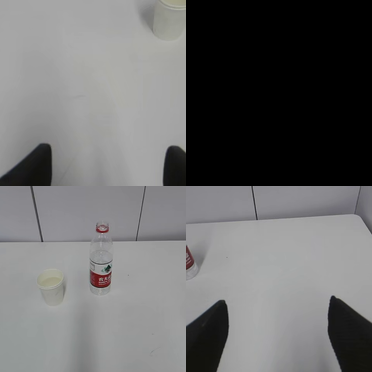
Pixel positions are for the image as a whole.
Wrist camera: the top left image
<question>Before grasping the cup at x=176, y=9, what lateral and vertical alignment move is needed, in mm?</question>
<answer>right: 100, up: 53</answer>
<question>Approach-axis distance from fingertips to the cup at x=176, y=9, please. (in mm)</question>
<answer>284</answer>
